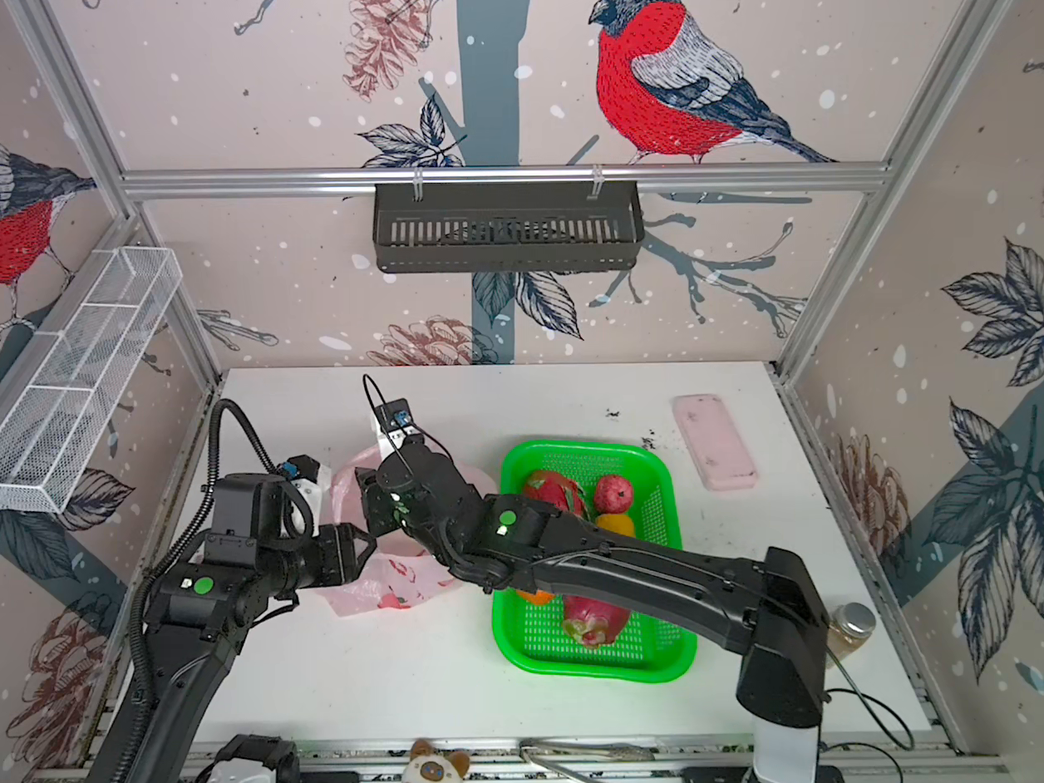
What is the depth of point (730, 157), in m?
0.967
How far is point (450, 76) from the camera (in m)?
0.886
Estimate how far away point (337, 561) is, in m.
0.655
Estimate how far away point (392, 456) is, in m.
0.575
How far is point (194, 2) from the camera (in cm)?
80.8
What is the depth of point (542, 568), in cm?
52.4
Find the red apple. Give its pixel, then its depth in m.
(613, 492), 0.972 m
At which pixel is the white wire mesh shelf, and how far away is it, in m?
(84, 361), 0.827 m
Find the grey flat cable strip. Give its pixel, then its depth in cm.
(535, 749), 79.9 cm
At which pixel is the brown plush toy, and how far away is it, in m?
(431, 782), 0.736 m
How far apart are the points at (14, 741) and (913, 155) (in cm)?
148.4
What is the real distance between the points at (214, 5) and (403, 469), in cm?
71.3
